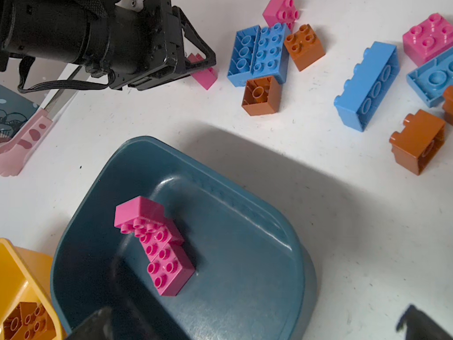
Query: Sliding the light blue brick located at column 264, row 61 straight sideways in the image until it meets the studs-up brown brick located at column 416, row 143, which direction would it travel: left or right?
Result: right
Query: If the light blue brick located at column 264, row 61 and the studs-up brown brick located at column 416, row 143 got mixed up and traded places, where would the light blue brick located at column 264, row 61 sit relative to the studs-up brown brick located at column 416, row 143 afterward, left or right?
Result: right
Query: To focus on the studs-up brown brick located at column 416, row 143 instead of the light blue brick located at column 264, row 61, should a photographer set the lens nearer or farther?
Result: nearer
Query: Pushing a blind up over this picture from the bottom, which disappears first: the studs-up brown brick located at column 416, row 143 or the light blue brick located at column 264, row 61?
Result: the studs-up brown brick
